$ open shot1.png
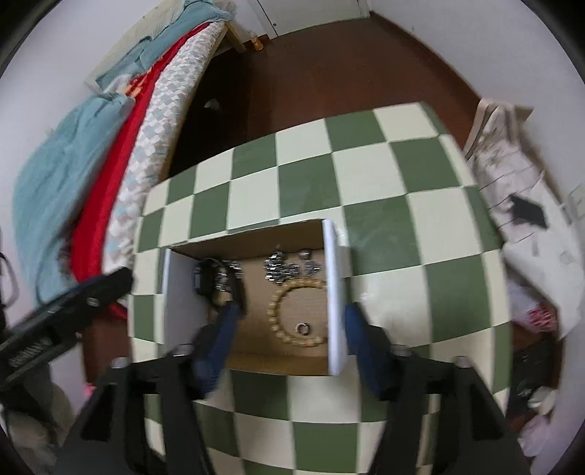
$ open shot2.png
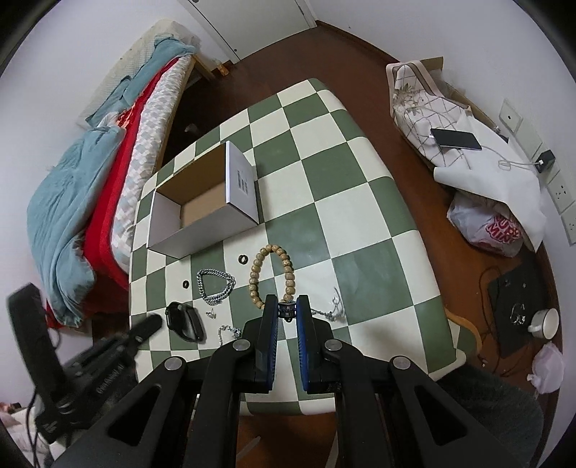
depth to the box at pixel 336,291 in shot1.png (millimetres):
153
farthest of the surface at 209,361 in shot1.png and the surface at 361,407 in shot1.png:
surface at 361,407 in shot1.png
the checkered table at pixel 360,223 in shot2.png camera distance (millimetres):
250
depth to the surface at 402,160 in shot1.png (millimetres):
231
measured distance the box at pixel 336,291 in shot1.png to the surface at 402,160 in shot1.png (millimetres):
187
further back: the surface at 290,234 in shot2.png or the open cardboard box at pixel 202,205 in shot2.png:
open cardboard box at pixel 202,205 in shot2.png
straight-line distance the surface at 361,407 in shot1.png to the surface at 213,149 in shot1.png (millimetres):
1164
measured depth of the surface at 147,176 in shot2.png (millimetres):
621
